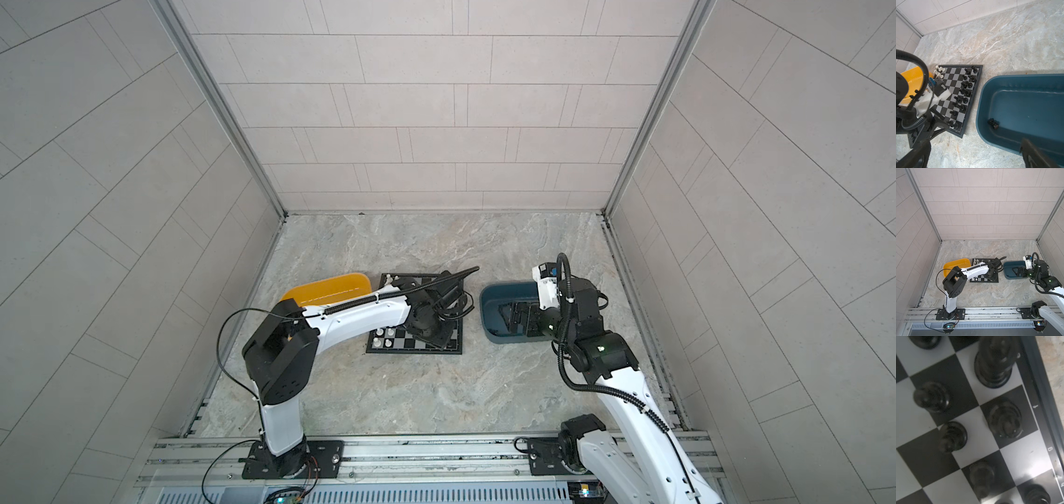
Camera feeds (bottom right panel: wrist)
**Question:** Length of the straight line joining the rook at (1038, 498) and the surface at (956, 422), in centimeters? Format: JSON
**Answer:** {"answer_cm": 6.9}

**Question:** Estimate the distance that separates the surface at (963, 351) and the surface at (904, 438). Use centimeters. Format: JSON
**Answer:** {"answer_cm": 5.7}

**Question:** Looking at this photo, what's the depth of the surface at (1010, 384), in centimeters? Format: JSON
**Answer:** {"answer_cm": 9.7}

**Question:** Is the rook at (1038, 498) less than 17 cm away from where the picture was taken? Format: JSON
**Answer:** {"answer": true}

